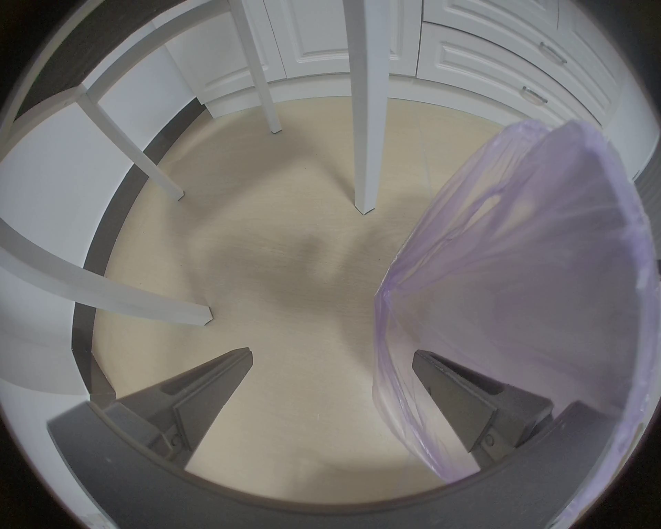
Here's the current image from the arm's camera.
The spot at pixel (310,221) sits 30 cm from the camera.
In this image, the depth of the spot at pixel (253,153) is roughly 40 cm.
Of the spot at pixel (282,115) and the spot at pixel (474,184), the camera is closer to the spot at pixel (474,184).
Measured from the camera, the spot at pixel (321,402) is 21 cm away.
